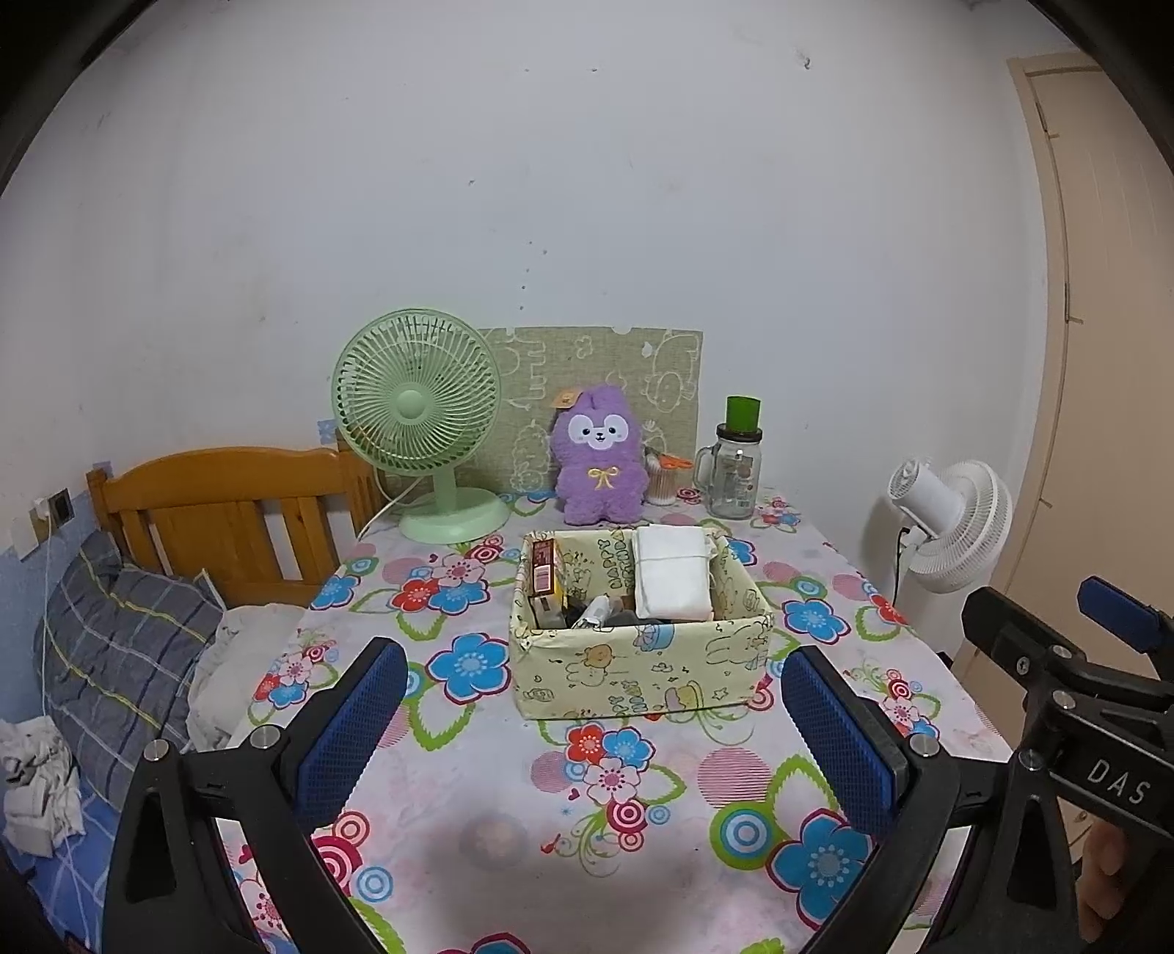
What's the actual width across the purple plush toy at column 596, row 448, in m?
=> Edge to edge, the purple plush toy at column 596, row 448 spans 0.131 m.
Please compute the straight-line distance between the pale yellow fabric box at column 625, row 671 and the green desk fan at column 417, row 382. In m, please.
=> The real-world distance between the pale yellow fabric box at column 625, row 671 and the green desk fan at column 417, row 382 is approximately 0.386 m.
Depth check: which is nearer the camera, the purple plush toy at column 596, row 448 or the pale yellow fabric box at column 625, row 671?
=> Between the purple plush toy at column 596, row 448 and the pale yellow fabric box at column 625, row 671, the lens is nearest to the pale yellow fabric box.
